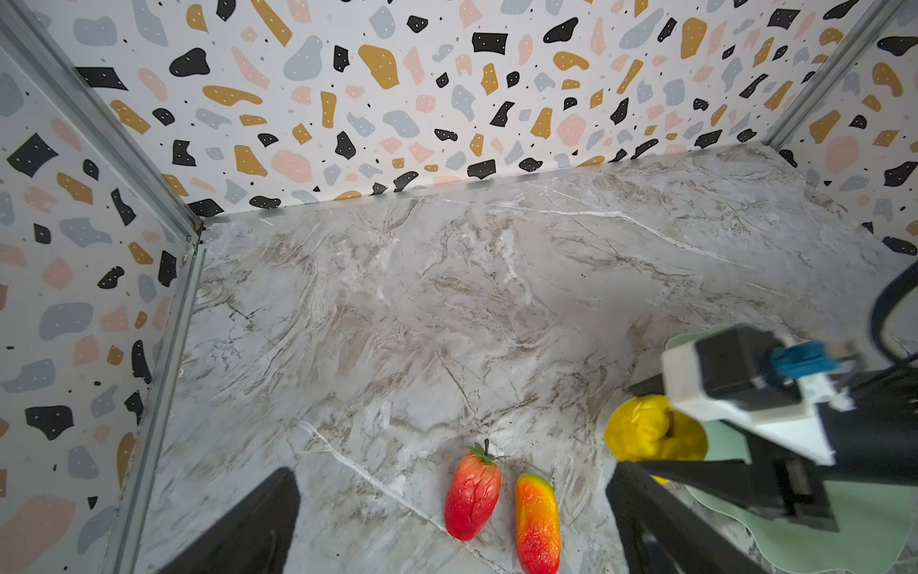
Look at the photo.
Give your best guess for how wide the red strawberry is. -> To fit around the red strawberry, the fingers should spread 4.6 cm.
